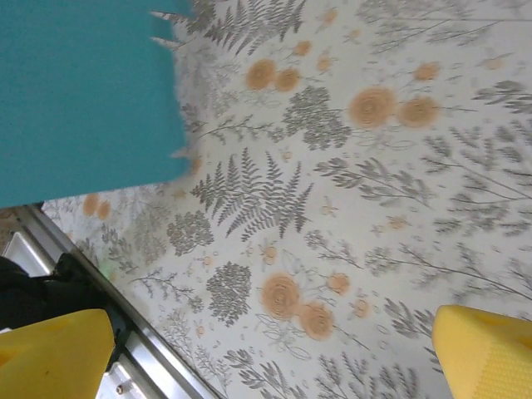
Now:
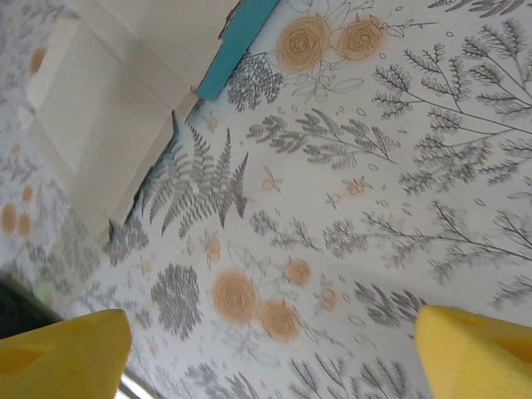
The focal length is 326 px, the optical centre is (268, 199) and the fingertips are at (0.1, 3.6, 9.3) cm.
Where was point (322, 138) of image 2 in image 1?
[375, 181]
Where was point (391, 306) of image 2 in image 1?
[413, 321]
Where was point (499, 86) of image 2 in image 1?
[522, 165]
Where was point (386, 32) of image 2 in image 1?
[438, 111]
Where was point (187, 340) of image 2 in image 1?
[231, 327]
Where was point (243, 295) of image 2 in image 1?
[288, 296]
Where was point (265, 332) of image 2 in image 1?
[302, 330]
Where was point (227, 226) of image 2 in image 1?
[285, 238]
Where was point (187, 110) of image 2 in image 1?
[267, 143]
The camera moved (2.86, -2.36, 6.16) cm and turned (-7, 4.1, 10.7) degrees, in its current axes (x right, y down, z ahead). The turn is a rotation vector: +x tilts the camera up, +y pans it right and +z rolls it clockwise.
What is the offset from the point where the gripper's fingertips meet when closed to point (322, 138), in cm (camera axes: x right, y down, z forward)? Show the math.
Match in image 1: (375, 181)
Lens distortion: small
Corrected for the turn = (375, 181) rotated by (7, -4.1, -10.7) degrees = (343, 124)
Shift in x = 343 − 322 = 21 px
Pixels from centre = 343 − 268 = 75 px
Depth = (focal length × move right − pixels from centre × move ahead) / shift = (326 × 2.86 − 75 × 6.16) / 21 = (932.36 − 462) / 21 = 470.36 / 21 = 22.4 cm
Right of the camera = (x − centre x) × depth / focal length = (322 − 268) × 22.4 / 326 = 3.7 cm
Down from the camera = (y − centre y) × depth / focal length = (138 − 199) × 22.4 / 326 = -4.2 cm
Offset = (right, down, depth) − fingertips = (3.7, -4.2, 22.4) − (0.1, 3.6, 9.3) = (3.6, -7.8, 13.1) cm
Between the fingers? no
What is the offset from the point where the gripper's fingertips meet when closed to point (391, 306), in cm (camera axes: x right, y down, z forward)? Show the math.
Match in image 1: (413, 321)
Lens distortion: small
Corrected for the turn = (413, 321) rotated by (7, -4.1, -10.7) degrees = (397, 250)
Shift in y = 250 − 306 = -56 px
Pixels from centre = 250 − 199 = 51 px
Depth = (focal length × move down − pixels from centre × move ahead) / shift = (326 × (-2.36) − 51 × 6.16) / (-56) = (-769.36 − 314.16) / (-56) = -1083.52 / (-56) = 19.3 cm
Right of the camera = (x − centre x) × depth / focal length = (391 − 268) × 19.3 / 326 = 7.3 cm
Down from the camera = (y − centre y) × depth / focal length = (306 − 199) × 19.3 / 326 = 6.3 cm
Offset = (right, down, depth) − fingertips = (7.3, 6.3, 19.3) − (0.1, 3.6, 9.3) = (7.2, 2.7, 10.0) cm
Between the fingers? no
